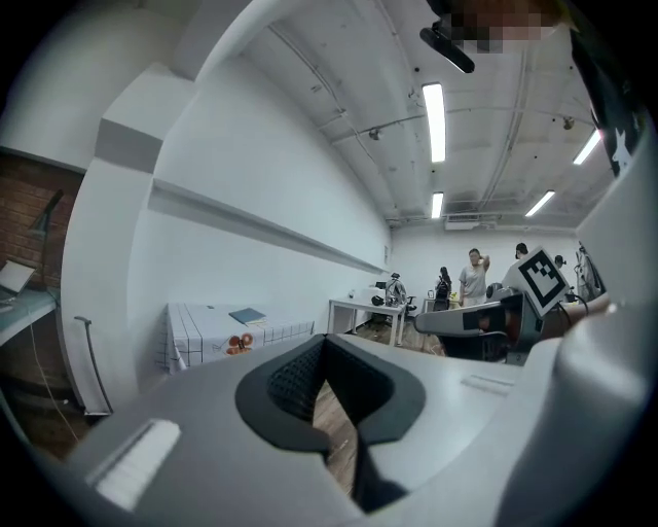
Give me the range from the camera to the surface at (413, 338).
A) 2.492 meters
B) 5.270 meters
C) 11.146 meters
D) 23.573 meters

A

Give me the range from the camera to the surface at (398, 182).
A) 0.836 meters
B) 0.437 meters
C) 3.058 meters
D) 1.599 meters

C

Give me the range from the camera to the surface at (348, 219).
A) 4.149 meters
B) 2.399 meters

B

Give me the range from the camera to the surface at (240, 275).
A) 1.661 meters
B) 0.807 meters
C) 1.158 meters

C

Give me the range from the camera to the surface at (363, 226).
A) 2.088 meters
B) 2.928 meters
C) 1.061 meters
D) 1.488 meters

B

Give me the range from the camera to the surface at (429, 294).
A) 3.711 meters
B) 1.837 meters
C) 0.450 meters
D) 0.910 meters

A

